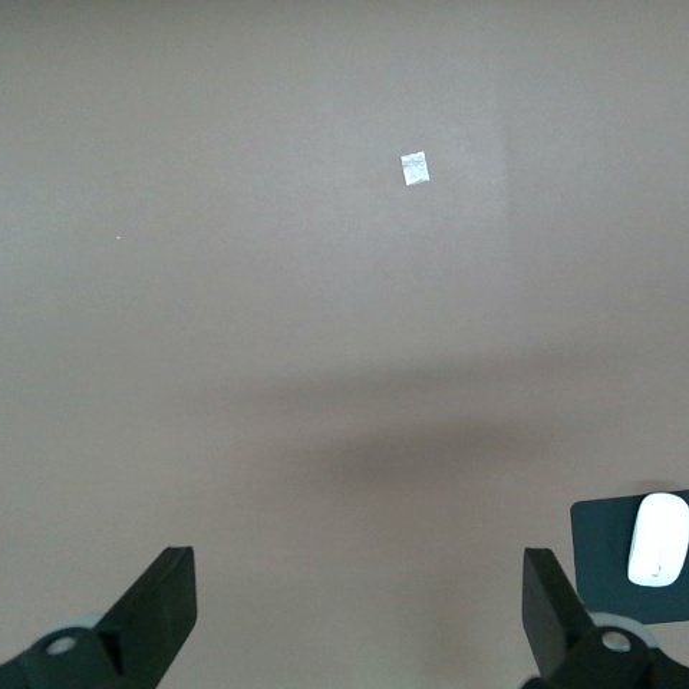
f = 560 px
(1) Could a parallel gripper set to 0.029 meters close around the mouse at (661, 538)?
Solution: Nope.
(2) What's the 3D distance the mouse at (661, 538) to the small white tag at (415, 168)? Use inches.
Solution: They're about 19.2 inches apart.
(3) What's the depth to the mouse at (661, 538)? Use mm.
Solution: Approximately 620 millimeters.
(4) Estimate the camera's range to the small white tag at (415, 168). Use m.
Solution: Somewhere near 0.568 meters.
